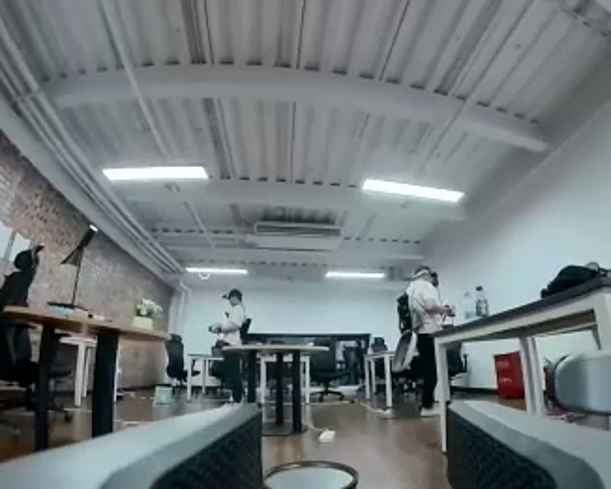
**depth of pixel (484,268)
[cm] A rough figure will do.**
353 cm or so.

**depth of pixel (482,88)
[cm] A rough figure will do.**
227 cm or so.

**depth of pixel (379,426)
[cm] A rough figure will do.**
218 cm or so.

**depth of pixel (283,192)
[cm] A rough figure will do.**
384 cm or so.

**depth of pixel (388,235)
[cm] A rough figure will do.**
529 cm or so.

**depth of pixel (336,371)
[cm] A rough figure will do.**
464 cm or so.

